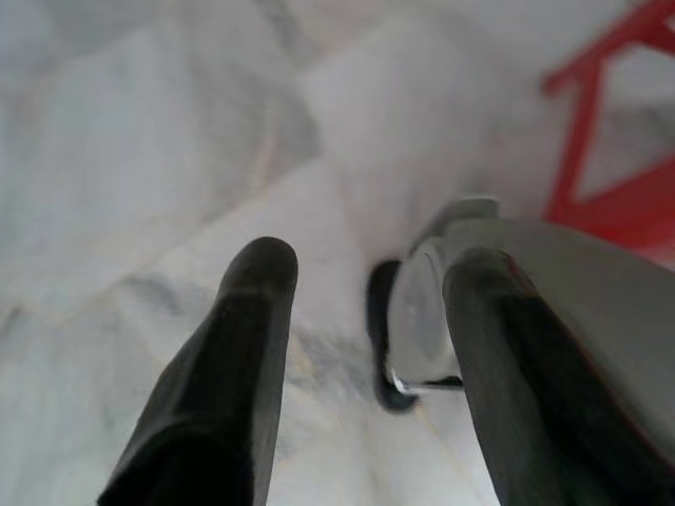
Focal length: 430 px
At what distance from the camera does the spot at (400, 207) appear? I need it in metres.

Roughly 0.612 m.

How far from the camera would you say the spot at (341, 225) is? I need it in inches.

Somewhere near 23.9 in.

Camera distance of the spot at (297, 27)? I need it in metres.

Approximately 0.662 m.

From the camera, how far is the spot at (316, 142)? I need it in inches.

Depth: 24.6 in.

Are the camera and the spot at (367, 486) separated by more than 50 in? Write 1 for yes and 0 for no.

0

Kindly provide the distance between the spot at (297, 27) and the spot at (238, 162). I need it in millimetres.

Close to 238 mm.

